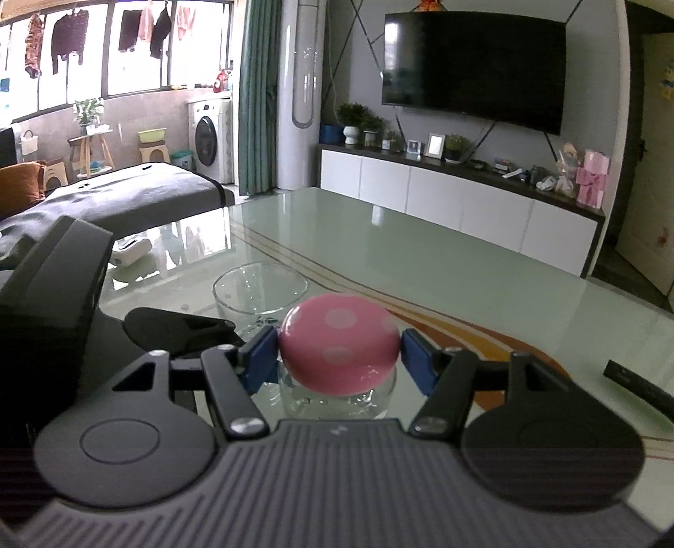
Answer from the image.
Where in the image can you see a glossy living-room table? -> <421, 253>
need distance pixel <442, 113> to pixel <574, 83>
Roughly is fine. -> ~1.1 meters
